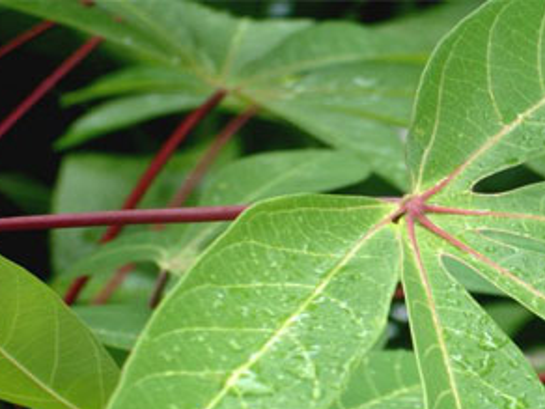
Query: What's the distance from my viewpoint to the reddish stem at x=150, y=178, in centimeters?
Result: Roughly 41.3 cm.
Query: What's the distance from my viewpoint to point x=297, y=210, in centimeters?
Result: Roughly 27.4 cm.
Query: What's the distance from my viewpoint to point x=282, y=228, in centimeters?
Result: Roughly 27.1 cm.
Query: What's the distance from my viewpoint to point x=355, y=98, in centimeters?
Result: Roughly 42.3 cm.
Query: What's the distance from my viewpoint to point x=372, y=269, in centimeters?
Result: Roughly 27.4 cm.
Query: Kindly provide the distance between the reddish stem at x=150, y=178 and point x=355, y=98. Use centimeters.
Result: Straight line: 6.7 cm.
